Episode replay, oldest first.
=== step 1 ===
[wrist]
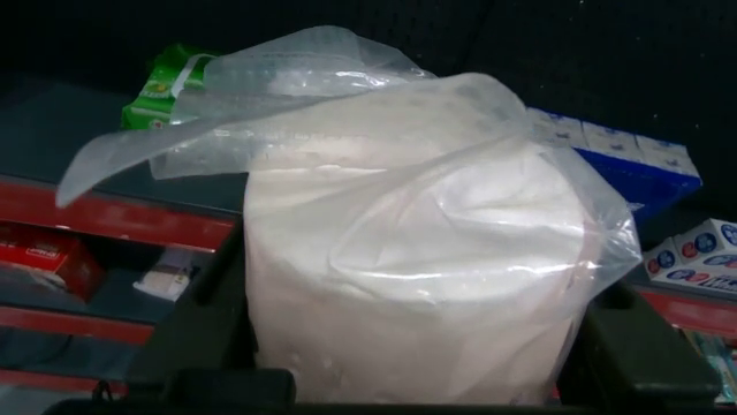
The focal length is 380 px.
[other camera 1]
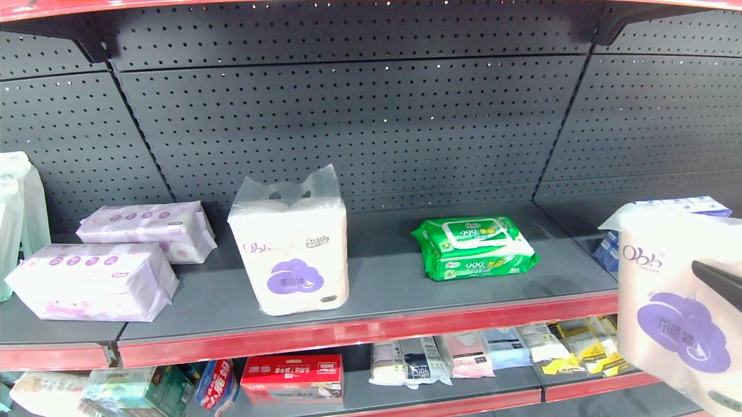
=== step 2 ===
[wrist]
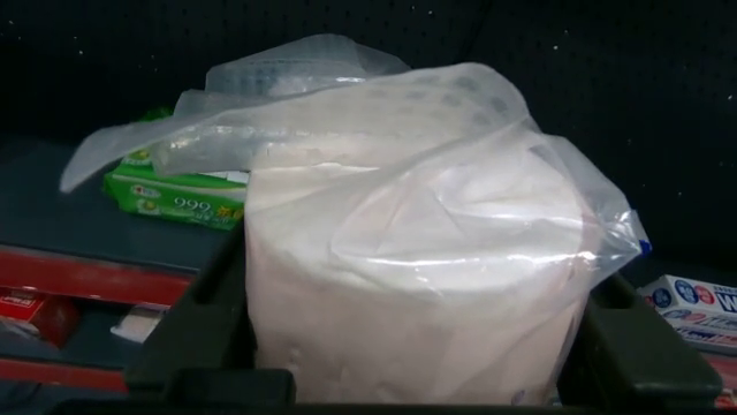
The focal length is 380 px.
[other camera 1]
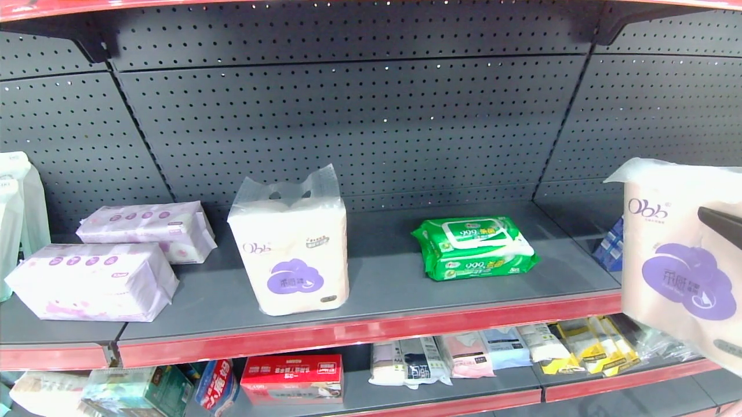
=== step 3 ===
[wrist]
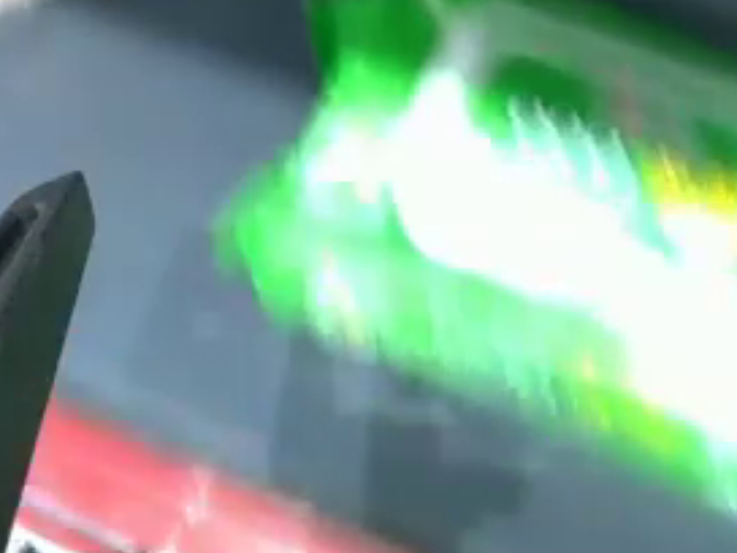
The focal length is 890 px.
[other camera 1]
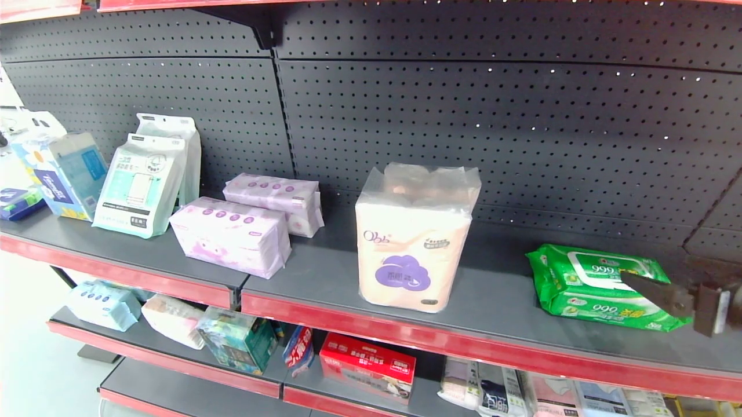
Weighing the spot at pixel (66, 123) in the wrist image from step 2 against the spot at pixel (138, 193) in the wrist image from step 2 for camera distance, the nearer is the spot at pixel (138, 193) in the wrist image from step 2.
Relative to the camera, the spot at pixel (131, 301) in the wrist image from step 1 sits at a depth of 68.3cm.
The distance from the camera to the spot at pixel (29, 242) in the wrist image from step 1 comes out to 59.9cm.
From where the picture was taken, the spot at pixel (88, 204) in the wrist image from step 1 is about 36.8cm away.
